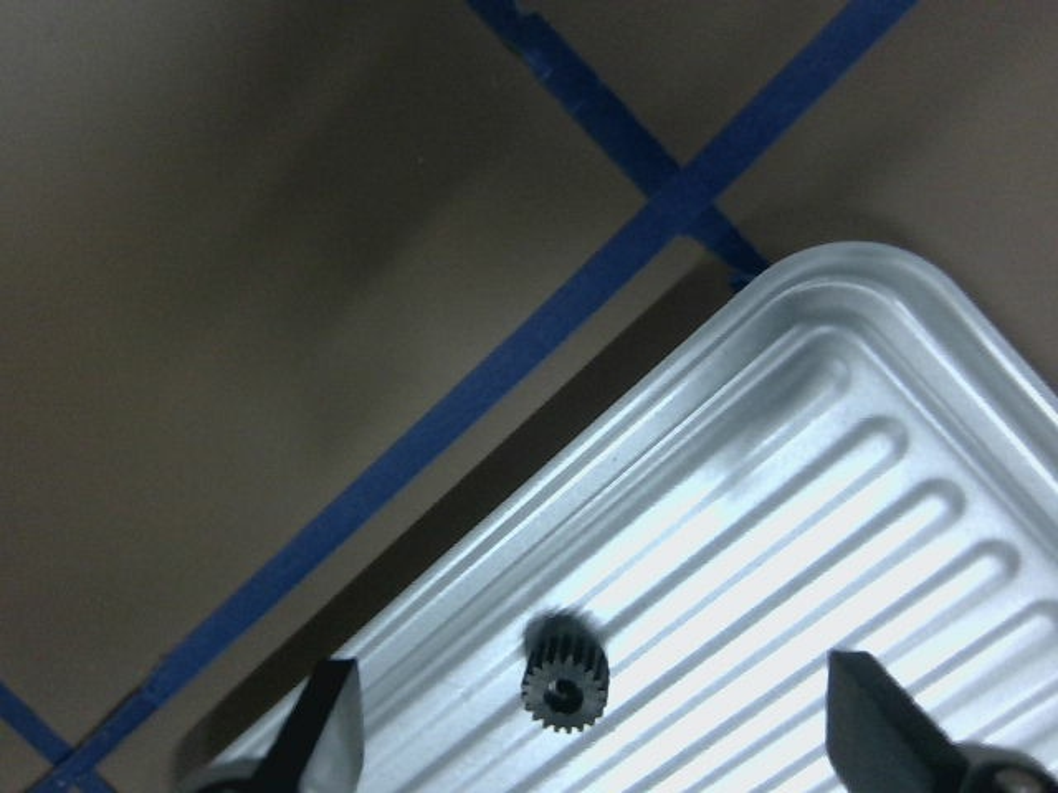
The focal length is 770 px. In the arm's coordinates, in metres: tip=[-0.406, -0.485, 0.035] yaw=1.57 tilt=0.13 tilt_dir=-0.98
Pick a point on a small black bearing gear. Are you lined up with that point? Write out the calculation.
Small black bearing gear: at (567, 669)
Spot straight below the gripper: (594, 597)
Offset right in the picture: about -0.006 m
Offset up in the picture: about -0.013 m
Picture right, in the arm's axes = (cos(yaw), sin(yaw)) = (cos(1.57), sin(1.57)) = (0.001, 1.000)
Picture up, in the arm's axes = (-sin(yaw), cos(yaw)) = (-1.000, 0.001)
Move = offset right * picture right + offset up * picture up = -0.006 * (0.001, 1.000) + (-0.013) * (-1.000, 0.001) = (0.013, -0.006) m
Goal = tip + move = (-0.406, -0.485) + (0.013, -0.006) = (-0.393, -0.491) m
Length of the move = sqrt(0.013^2 + (-0.006)^2) = 0.014 m
Lined up (within 0.02 m)? 0.014 < 0.02, so yes
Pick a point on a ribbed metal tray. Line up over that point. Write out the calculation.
Ribbed metal tray: at (824, 478)
Spot straight below the gripper: (594, 597)
Offset right in the picture: about 0.054 m
Offset up in the picture: about 0.033 m
Picture right, in the arm's axes = (cos(yaw), sin(yaw)) = (cos(1.57), sin(1.57)) = (0.001, 1.000)
Picture up, in the arm's axes = (-sin(yaw), cos(yaw)) = (-1.000, 0.001)
Move = offset right * picture right + offset up * picture up = 0.054 * (0.001, 1.000) + 0.033 * (-1.000, 0.001) = (-0.033, 0.054) m
Goal = tip + move = (-0.406, -0.485) + (-0.033, 0.054) = (-0.439, -0.431) m
Length of the move = sqrt((-0.033)^2 + 0.054^2) = 0.063 m
Lined up before the move (within 0.02 m)? 0.063 >= 0.02, so no
